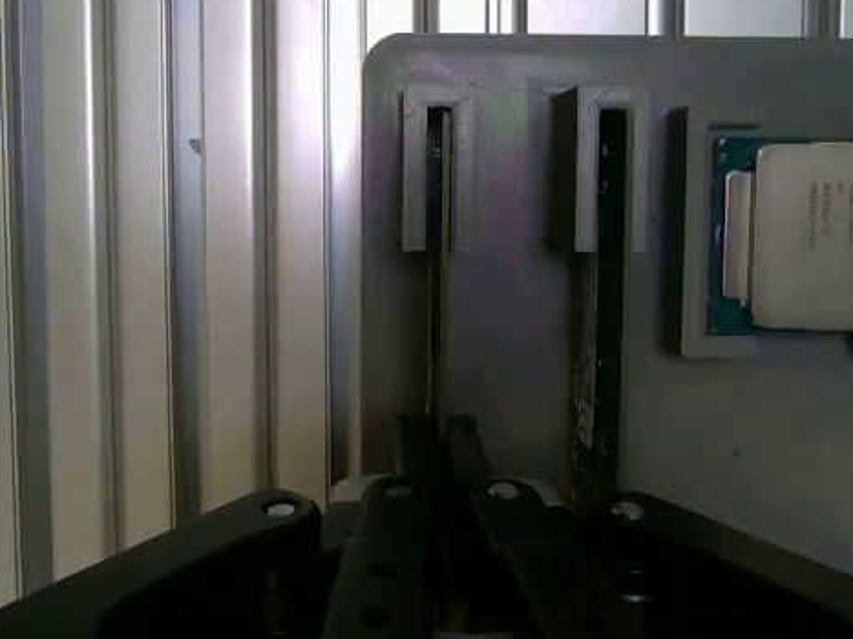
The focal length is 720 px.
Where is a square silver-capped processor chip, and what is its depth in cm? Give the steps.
Pixel: (839, 203)
Edges: (835, 143), (835, 329)
Apparent size = 329 - 143 = 186 px
True size ≈ 4.2 cm
Distance = focal length × true size / apparent size = 720 × 4.2 / 186 = 16.3 cm
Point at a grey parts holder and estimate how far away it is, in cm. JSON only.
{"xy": [817, 440], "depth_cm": 17.7}
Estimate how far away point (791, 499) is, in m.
0.178
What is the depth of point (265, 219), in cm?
18.1
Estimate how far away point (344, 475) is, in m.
0.184
